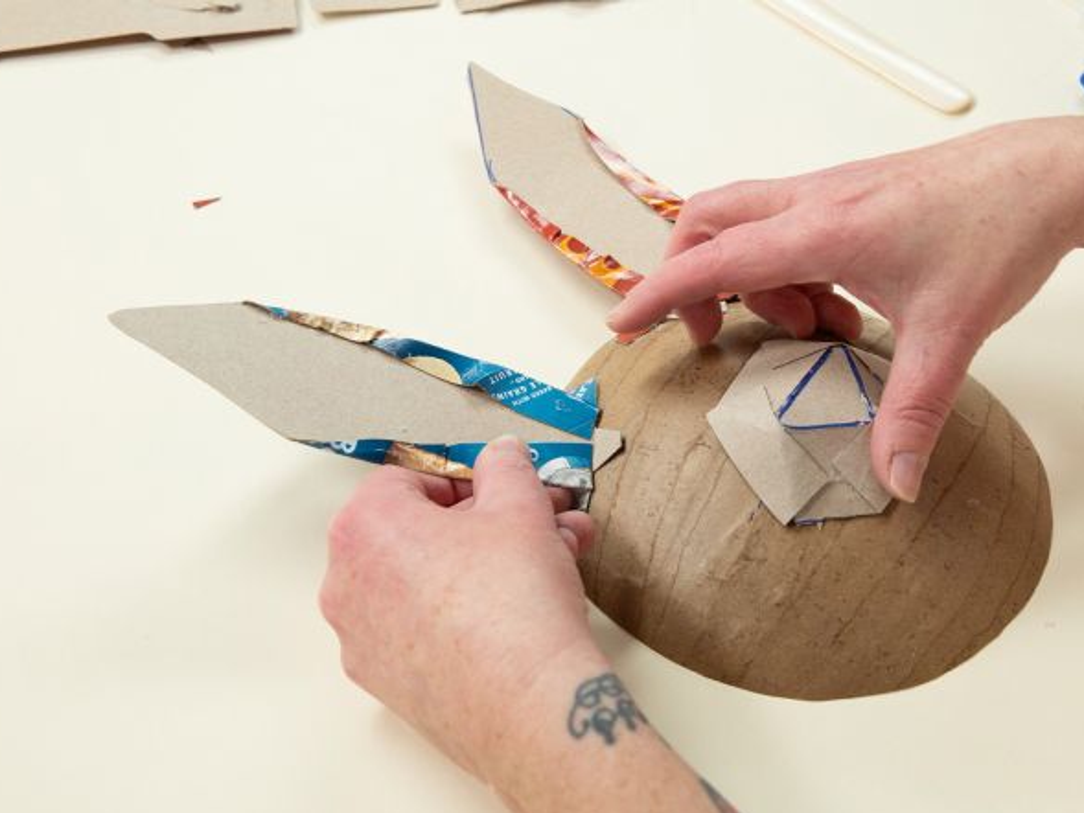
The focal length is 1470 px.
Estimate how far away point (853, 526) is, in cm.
48.1
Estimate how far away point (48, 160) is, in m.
0.651
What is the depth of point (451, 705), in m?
0.424
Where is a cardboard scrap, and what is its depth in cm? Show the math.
Location: (376, 389)
Opposite edges: (111, 319), (615, 451)
Apparent span = √((615 − 111)² + (451 − 319)²) = 521 px
Real span ≈ 18.0 cm
Depth = focal length × real span ÷ apparent span = 1470 × 18.0 ÷ 521 = 50.8 cm
